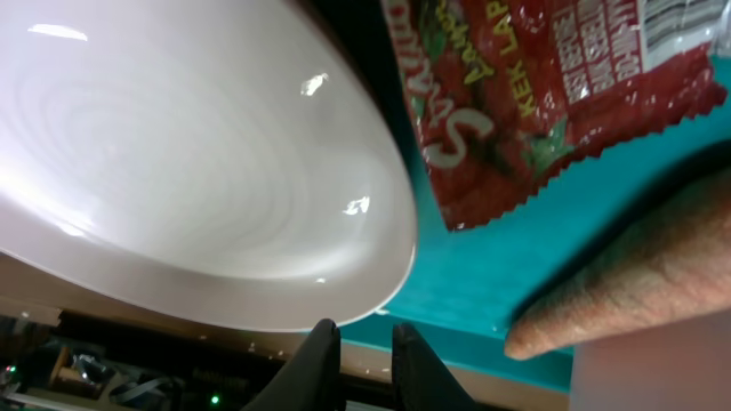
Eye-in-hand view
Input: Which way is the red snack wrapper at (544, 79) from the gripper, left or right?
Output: right
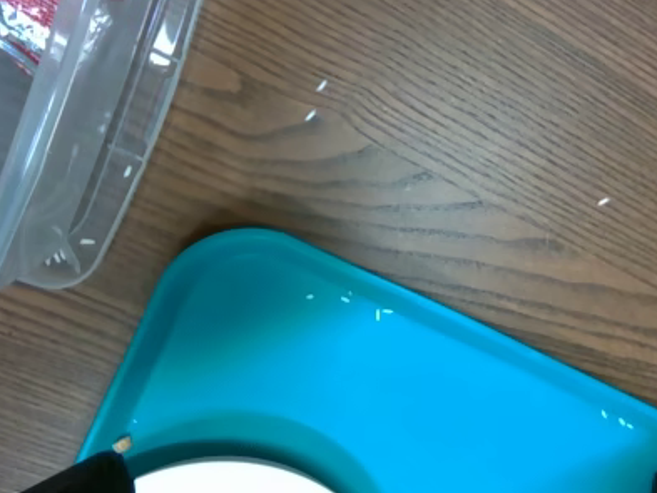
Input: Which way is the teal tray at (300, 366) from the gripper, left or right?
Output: left
